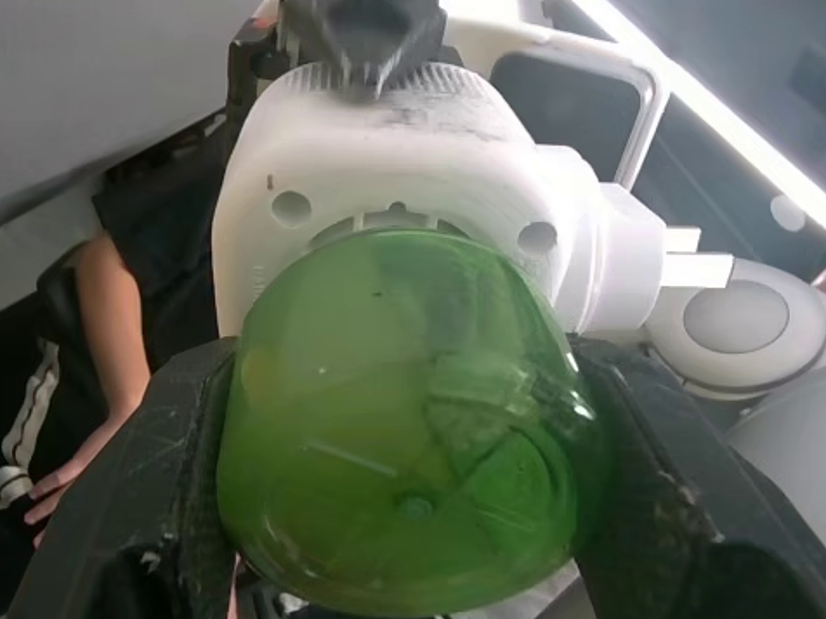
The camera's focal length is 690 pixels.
Q: What would you say the width of the green liquid bottle near [412, 470] is? I need it in mm. A rough figure will do.
A: 39 millimetres or so.
Q: Work out how far the green liquid bottle near [412, 470] is from the camera's viewpoint. I need it in mm. A rough figure will do.
A: Looks like 69 millimetres.
